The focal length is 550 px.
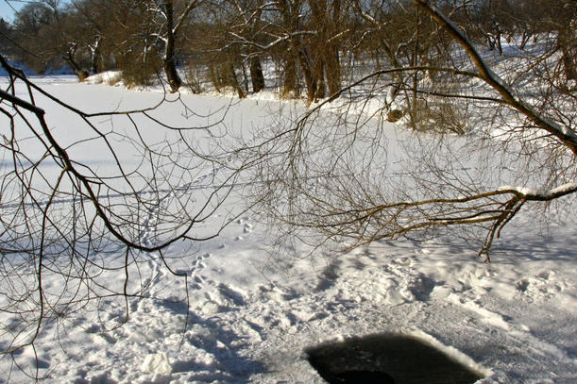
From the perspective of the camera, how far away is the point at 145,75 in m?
3.42

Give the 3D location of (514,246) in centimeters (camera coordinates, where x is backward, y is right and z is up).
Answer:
(-598, 242, -58)

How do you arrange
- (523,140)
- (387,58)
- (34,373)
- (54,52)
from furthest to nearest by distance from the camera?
(387,58) → (523,140) → (34,373) → (54,52)

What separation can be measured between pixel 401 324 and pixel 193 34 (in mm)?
4707

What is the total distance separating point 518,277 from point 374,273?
1.35m

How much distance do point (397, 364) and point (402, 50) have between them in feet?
15.0

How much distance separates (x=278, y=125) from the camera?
5205 millimetres

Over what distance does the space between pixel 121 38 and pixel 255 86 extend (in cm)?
731

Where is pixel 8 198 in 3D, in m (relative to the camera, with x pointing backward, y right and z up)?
(-6.46, -3.25, -0.07)

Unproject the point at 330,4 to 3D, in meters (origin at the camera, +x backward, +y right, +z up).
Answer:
(-4.78, 0.37, 1.65)

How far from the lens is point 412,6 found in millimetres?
6033

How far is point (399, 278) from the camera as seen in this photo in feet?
17.7

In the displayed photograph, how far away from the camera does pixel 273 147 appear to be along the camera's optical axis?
16.5 ft

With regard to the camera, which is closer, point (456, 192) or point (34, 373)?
point (34, 373)

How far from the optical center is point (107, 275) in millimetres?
5417

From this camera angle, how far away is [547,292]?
5045 millimetres

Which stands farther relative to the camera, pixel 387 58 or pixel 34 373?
pixel 387 58

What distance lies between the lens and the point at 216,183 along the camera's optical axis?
8.50m

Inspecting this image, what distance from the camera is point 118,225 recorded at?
2.58m

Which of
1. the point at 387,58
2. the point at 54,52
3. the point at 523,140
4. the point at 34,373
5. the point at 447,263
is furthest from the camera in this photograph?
the point at 387,58

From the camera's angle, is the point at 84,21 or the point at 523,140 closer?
the point at 84,21

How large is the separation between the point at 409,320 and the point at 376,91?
201 centimetres

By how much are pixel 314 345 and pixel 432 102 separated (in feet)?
8.37
